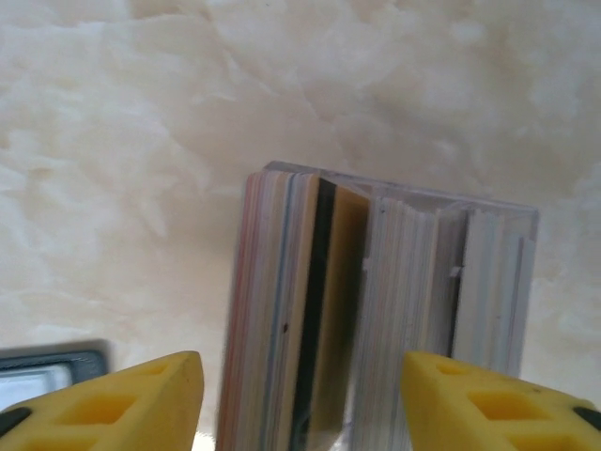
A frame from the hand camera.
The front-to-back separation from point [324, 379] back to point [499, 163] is 0.080 m.
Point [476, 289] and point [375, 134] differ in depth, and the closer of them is point [476, 289].
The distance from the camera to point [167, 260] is 0.156 m.
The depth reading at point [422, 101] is 0.172 m.
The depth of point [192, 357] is 0.087 m.
